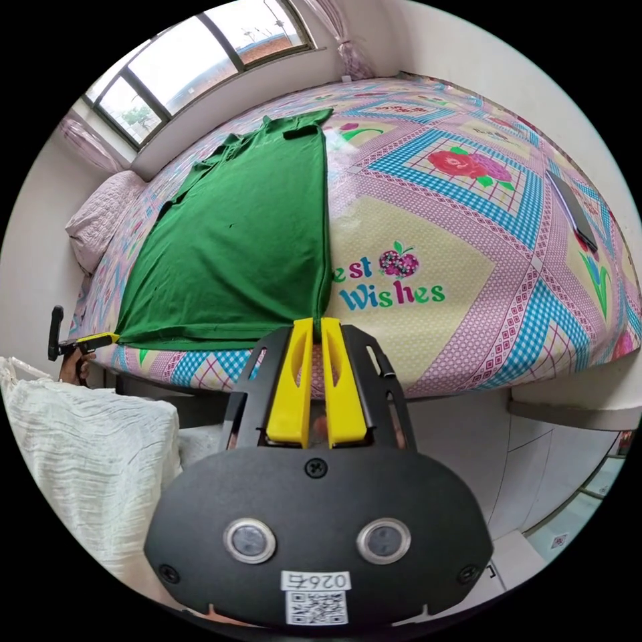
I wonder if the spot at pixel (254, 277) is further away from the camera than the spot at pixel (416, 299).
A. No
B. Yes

B

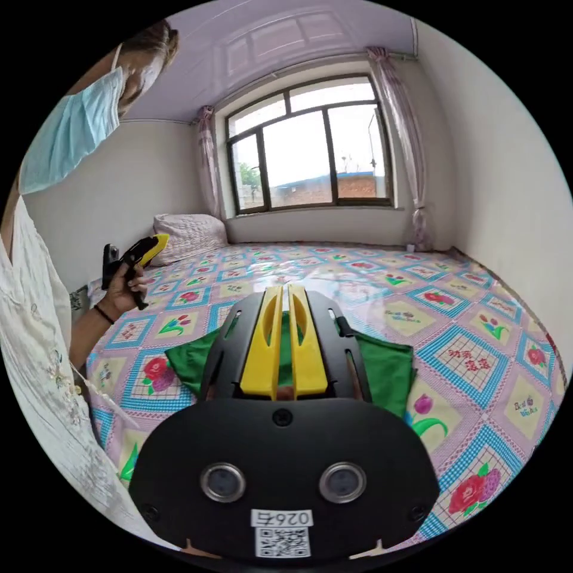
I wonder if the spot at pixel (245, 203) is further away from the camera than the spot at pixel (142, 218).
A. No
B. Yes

B

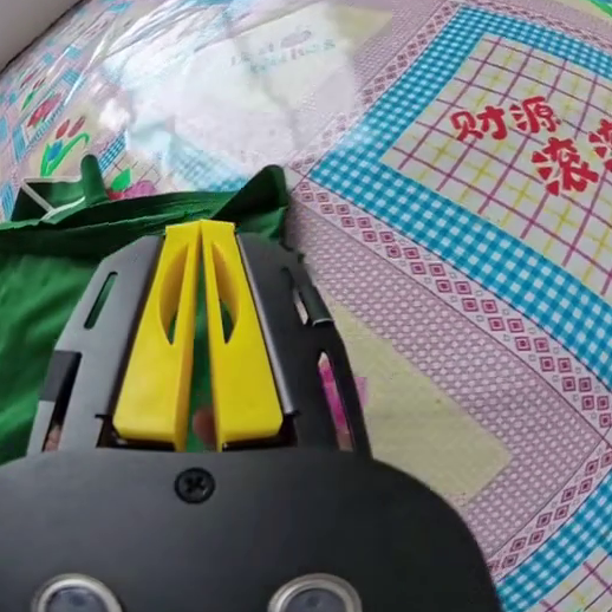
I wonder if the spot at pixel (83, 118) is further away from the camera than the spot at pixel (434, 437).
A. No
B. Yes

B

